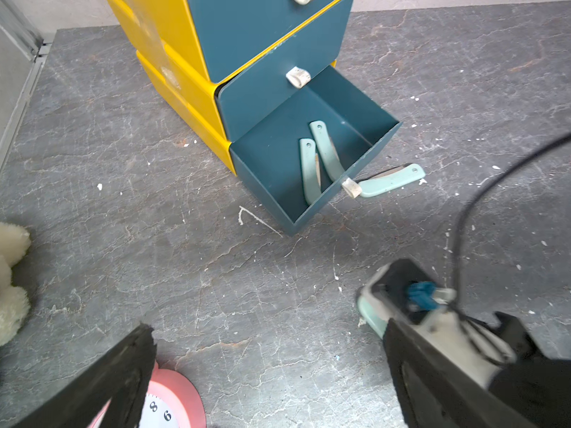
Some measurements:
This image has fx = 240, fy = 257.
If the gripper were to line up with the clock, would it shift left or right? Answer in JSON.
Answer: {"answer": "left"}
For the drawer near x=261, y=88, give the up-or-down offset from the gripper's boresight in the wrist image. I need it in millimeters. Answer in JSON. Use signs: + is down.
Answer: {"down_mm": -77}
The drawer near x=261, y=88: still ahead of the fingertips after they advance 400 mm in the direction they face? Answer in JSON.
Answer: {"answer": false}
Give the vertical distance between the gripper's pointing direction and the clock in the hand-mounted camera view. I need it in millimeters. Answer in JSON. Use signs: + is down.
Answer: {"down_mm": 159}
